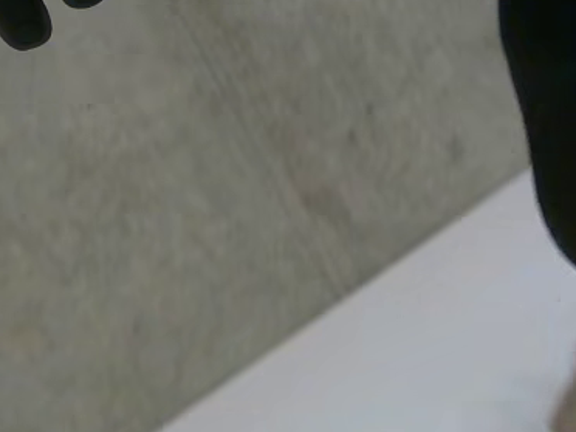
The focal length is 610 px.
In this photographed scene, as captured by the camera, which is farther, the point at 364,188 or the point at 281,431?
the point at 364,188

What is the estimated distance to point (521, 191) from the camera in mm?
707

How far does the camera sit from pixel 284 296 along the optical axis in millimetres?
666

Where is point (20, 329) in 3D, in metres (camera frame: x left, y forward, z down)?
(0.255, 0.576, 0.108)

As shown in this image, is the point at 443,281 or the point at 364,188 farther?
the point at 364,188

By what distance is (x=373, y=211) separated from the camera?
0.701 meters

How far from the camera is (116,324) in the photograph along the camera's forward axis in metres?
0.606

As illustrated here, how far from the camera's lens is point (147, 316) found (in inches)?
24.27

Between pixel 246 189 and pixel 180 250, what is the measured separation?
9.5 cm

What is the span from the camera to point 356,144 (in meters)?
0.692

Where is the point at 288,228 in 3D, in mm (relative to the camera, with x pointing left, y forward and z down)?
(0, 666, 13)

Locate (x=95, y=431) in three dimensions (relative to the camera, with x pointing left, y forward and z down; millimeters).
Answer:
(190, 602, 212)

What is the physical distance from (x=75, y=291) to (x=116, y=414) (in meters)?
0.130

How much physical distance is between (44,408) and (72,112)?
0.945 ft

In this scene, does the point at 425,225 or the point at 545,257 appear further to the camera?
the point at 425,225

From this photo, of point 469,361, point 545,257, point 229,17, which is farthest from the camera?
point 229,17

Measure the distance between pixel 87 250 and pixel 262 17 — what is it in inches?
12.07

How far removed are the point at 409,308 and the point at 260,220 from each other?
0.182 metres

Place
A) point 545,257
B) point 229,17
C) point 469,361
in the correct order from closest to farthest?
point 469,361, point 545,257, point 229,17

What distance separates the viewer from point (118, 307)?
606 mm

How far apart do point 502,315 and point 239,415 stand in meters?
0.246

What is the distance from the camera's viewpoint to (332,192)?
68.3cm

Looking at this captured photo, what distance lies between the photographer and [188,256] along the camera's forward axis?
0.629 meters
